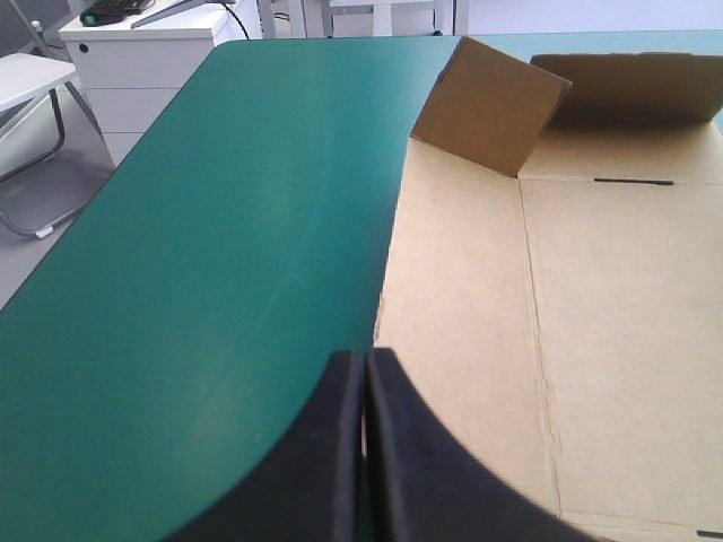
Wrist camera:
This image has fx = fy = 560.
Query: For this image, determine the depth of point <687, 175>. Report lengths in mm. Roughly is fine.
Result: 467 millimeters
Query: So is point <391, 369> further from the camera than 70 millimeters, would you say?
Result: Yes
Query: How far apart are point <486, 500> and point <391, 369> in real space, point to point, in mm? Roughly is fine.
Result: 40 millimeters
